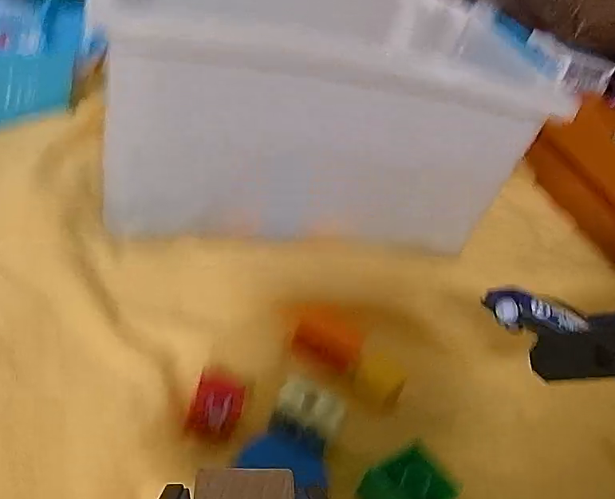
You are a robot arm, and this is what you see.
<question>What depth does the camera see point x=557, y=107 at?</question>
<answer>30.9 centimetres</answer>
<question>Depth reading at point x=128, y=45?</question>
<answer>24.5 centimetres</answer>
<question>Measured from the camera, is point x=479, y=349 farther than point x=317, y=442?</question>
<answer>yep</answer>
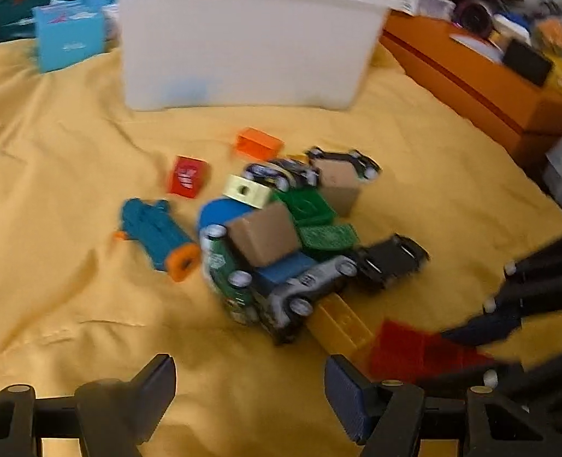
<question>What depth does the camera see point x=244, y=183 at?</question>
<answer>26.3 centimetres</answer>
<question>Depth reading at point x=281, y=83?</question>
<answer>37.7 centimetres</answer>
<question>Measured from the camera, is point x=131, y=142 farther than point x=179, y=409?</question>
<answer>yep</answer>
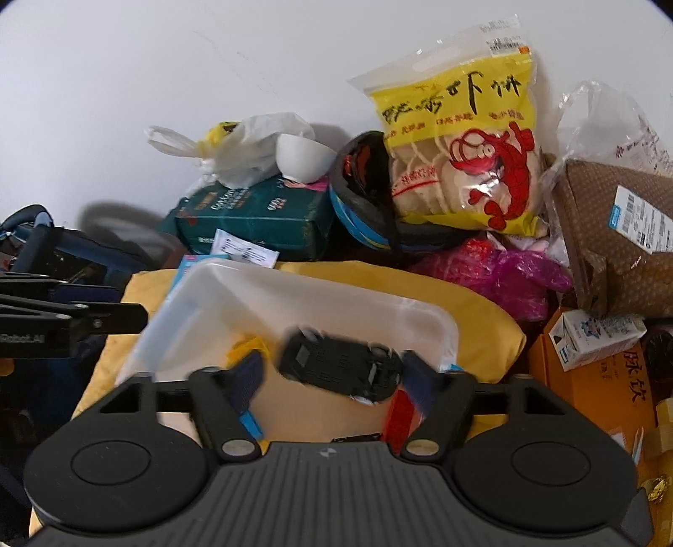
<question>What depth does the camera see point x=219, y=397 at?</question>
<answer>7.5 centimetres</answer>
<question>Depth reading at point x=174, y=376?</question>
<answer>28.6 centimetres</answer>
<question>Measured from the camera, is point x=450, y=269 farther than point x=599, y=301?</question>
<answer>yep</answer>
